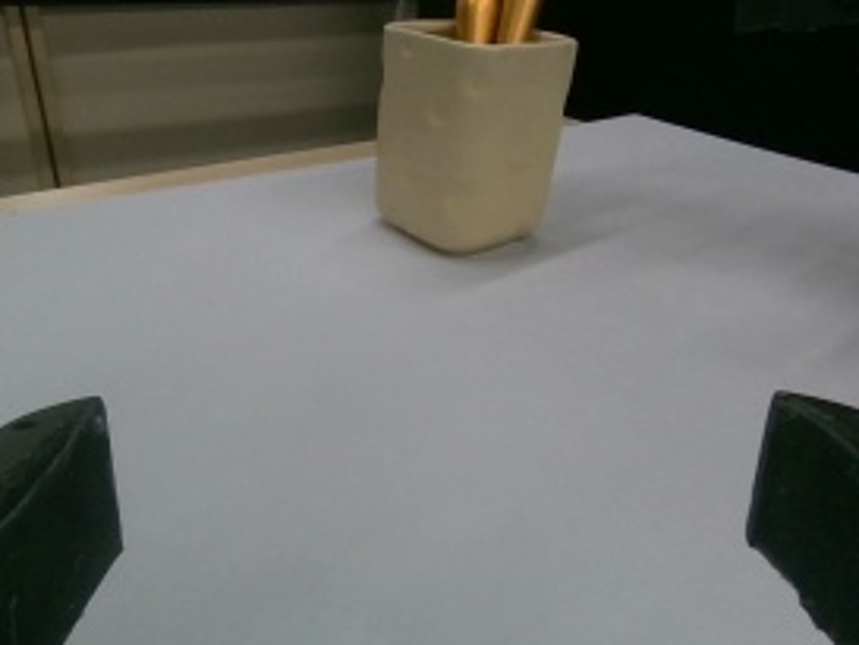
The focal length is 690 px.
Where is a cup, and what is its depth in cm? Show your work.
Position in the image: (473, 95)
Endpoints: (459, 254), (479, 44)
Size in pixels = √((479 - 459)² + (254 - 44)²) = 211 px
True size ≈ 10.4 cm
Depth = focal length × true size / size in pixels = 690 × 10.4 / 211 = 34.0 cm
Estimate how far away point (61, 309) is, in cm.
31.2
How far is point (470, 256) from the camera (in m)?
0.383
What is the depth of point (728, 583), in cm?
20.0
